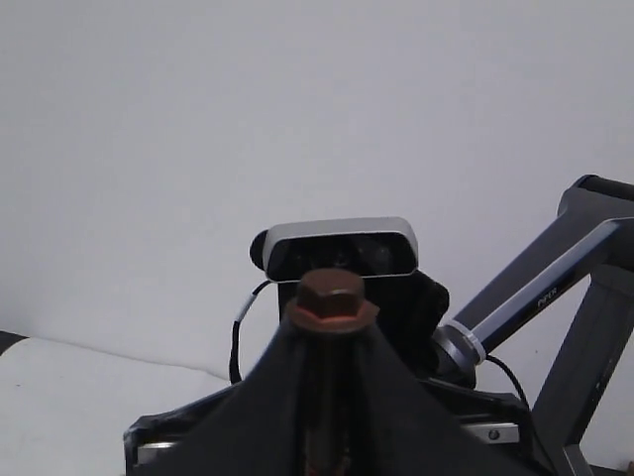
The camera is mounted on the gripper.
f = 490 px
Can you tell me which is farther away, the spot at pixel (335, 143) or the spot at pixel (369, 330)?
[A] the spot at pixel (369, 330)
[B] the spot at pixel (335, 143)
B

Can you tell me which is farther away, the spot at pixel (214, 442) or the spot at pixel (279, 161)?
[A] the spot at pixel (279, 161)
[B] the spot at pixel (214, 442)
A

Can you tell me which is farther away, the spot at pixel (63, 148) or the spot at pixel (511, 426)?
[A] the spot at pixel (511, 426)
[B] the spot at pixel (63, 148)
B

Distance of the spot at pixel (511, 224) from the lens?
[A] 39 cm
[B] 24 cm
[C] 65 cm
C

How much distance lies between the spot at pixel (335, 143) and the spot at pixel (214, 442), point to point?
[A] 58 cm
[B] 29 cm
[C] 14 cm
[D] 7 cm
A

